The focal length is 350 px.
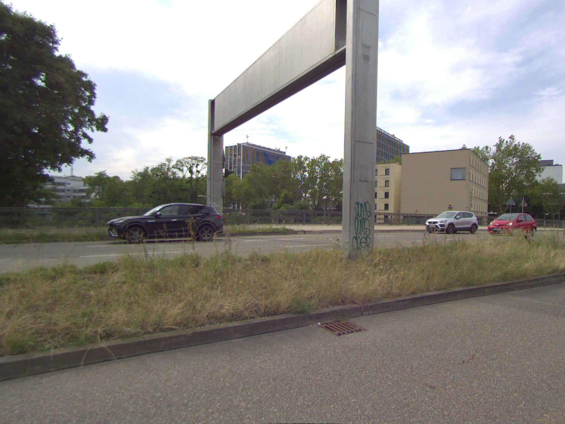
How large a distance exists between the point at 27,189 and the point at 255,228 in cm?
1419

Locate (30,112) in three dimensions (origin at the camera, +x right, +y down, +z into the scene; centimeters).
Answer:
(-1295, -492, 1900)

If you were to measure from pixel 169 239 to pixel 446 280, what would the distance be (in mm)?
12105

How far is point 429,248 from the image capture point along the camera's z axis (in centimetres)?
902

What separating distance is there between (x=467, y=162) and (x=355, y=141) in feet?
211

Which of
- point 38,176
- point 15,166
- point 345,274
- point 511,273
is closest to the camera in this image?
point 345,274

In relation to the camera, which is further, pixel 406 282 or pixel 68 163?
pixel 68 163

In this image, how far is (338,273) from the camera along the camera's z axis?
6311 mm

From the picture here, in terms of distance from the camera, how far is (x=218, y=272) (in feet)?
20.2

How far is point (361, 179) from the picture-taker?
27.0ft

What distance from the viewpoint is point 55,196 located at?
1012 inches

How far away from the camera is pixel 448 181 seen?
211 ft

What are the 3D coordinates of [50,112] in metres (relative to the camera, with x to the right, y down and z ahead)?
(-12.22, -5.04, 19.43)

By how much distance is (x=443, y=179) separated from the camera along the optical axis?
2557 inches

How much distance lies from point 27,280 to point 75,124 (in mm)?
20113

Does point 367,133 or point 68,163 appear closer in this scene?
point 367,133

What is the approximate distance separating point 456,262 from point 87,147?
73.9 ft

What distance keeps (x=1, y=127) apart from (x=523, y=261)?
2319cm

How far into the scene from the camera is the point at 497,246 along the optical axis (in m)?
10.1

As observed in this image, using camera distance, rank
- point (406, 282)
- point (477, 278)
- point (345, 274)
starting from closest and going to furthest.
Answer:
1. point (406, 282)
2. point (345, 274)
3. point (477, 278)

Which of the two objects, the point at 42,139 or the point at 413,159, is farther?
the point at 413,159

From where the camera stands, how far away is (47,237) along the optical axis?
1548 centimetres

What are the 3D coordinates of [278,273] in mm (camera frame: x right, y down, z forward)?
(-54, 926, 5471)
